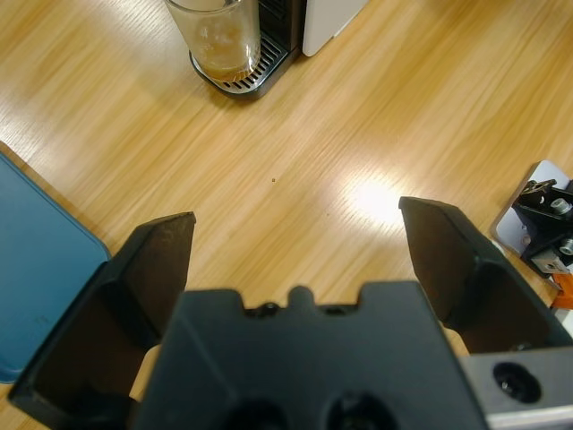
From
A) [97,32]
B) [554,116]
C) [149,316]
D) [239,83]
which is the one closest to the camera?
[149,316]

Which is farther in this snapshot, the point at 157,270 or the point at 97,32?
the point at 97,32

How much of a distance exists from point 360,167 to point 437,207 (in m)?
0.206

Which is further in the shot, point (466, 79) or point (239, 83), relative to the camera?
point (466, 79)

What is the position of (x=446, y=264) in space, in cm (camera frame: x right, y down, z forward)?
(5.1, 1.1, 8.7)

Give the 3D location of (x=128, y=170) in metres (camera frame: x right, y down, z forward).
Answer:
(-0.171, -0.064, 0.277)

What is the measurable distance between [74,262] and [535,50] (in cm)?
57.9

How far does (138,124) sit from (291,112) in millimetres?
163

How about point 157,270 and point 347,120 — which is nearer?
point 157,270

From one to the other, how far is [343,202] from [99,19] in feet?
1.110

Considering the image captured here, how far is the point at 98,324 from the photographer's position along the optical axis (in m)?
0.069

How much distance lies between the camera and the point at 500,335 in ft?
0.231

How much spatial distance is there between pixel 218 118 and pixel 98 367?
0.271 meters

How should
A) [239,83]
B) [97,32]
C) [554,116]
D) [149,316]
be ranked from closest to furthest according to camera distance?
1. [149,316]
2. [239,83]
3. [97,32]
4. [554,116]

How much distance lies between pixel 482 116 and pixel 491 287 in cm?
31.7

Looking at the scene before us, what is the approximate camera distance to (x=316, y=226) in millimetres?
283

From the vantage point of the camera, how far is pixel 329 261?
281 millimetres

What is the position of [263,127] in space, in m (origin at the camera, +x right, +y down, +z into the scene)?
(-0.031, -0.113, 0.288)

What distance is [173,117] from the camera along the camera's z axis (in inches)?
11.15

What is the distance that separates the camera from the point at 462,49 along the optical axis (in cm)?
30.7

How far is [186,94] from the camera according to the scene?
28.6 centimetres

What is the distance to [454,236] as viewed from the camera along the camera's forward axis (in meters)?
0.084

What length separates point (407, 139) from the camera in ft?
0.970
